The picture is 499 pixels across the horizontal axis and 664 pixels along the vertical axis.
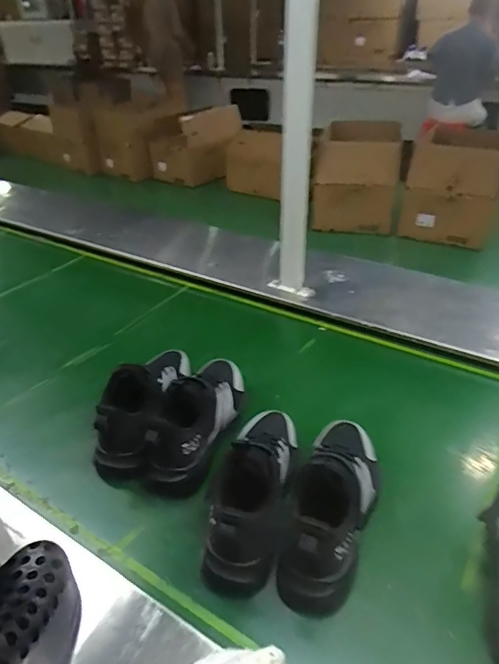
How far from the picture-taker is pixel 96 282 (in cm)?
103.0

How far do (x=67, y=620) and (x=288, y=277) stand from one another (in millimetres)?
661

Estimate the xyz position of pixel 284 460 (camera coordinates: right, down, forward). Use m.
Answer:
(0.040, 0.148, 0.538)

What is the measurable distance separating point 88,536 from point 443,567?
1.313ft

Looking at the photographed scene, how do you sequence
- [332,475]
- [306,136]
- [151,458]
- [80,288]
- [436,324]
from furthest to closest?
1. [80,288]
2. [436,324]
3. [306,136]
4. [151,458]
5. [332,475]

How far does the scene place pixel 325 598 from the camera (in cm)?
45.3

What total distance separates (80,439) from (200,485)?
0.603 ft

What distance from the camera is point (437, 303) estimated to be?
862 millimetres

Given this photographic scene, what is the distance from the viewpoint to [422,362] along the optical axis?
784mm

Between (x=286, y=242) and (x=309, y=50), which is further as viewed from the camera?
(x=286, y=242)

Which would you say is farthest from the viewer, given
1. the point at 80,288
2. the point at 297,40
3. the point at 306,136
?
the point at 80,288

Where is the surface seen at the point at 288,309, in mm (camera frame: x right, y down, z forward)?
(77, -43, 908)

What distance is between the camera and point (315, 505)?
18.05 inches

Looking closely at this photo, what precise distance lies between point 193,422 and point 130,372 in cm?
11.6

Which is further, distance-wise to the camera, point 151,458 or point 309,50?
point 309,50

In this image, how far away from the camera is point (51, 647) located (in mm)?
403

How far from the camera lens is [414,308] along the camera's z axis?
2.822 ft

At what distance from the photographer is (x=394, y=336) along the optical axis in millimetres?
820

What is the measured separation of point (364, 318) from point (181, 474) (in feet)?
1.495

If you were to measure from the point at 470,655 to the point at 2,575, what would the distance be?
1.465 ft

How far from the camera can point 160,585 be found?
48.0 centimetres

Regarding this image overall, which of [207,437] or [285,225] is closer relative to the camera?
[207,437]

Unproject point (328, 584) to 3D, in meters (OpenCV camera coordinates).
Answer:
(0.076, 0.245, 0.451)
